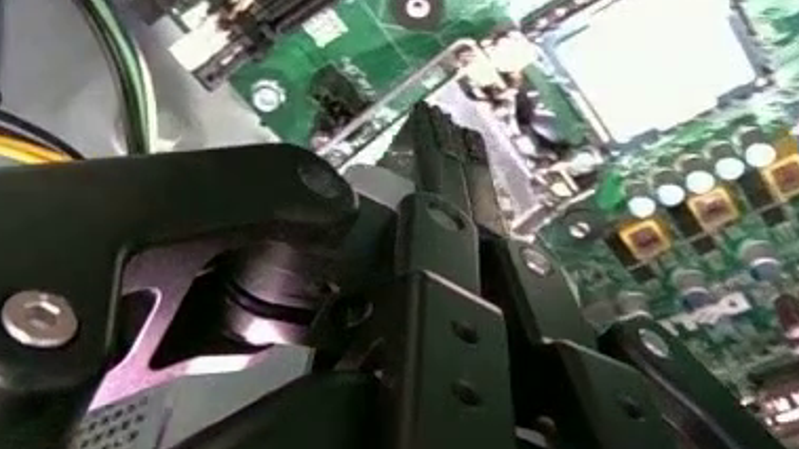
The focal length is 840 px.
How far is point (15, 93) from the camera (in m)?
0.225
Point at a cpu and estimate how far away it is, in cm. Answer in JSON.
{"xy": [660, 53], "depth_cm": 18.1}
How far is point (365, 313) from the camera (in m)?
0.104
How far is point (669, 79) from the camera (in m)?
0.185
